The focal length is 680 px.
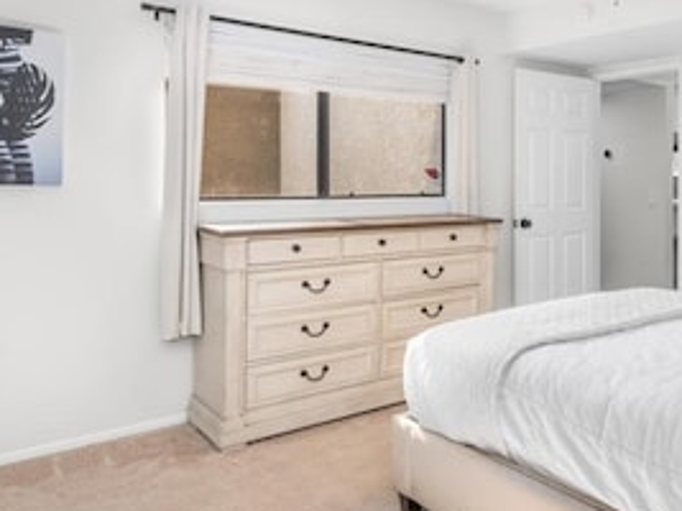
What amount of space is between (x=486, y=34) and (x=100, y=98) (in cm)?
258

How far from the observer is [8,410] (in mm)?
3708

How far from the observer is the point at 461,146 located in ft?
15.3

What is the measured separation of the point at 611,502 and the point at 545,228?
11.5 feet

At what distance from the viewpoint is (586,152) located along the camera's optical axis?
16.9ft

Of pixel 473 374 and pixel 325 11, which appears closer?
pixel 473 374

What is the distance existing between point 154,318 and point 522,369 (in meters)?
2.35

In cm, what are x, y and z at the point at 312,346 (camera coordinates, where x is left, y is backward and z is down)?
(10, -381, 47)

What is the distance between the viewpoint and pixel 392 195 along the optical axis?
4.58 metres

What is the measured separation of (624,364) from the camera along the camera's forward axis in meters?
1.96

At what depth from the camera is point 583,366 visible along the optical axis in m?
1.98

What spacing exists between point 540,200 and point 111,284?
2.89 meters

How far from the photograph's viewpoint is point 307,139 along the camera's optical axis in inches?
169

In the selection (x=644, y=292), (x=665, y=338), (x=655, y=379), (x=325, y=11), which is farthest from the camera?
(x=325, y=11)

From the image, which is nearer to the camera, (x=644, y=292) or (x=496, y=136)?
(x=644, y=292)

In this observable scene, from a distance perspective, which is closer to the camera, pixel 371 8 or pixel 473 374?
pixel 473 374

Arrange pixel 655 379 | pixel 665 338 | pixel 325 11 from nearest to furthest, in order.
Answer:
pixel 655 379 < pixel 665 338 < pixel 325 11

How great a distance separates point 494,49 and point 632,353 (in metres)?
3.38

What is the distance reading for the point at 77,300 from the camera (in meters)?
3.80

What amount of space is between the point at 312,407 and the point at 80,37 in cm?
216

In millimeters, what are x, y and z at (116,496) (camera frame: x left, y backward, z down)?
(842, -3222, 962)

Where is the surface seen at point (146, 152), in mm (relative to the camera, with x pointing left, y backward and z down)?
(930, -3849, -552)

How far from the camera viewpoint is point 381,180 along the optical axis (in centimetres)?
456
